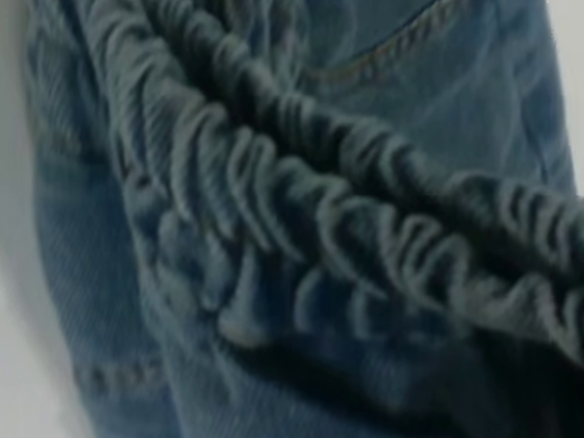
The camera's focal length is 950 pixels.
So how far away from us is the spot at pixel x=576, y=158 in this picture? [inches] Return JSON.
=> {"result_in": 16.8}
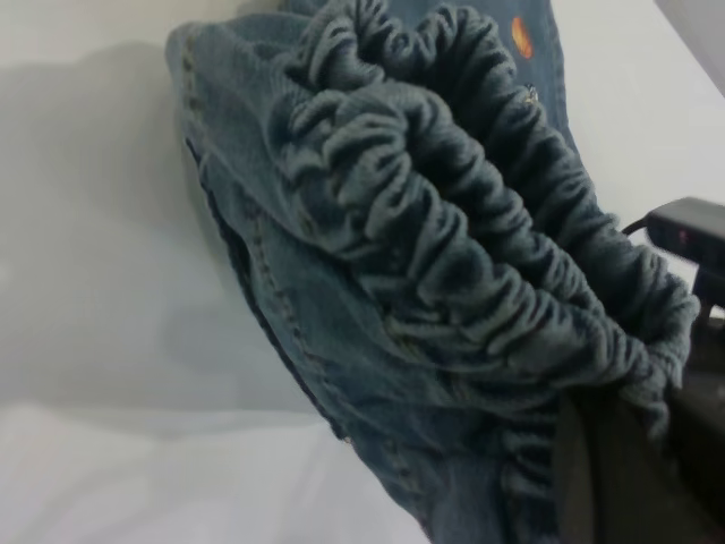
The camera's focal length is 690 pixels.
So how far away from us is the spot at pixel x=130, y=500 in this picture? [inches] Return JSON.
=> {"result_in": 12.3}
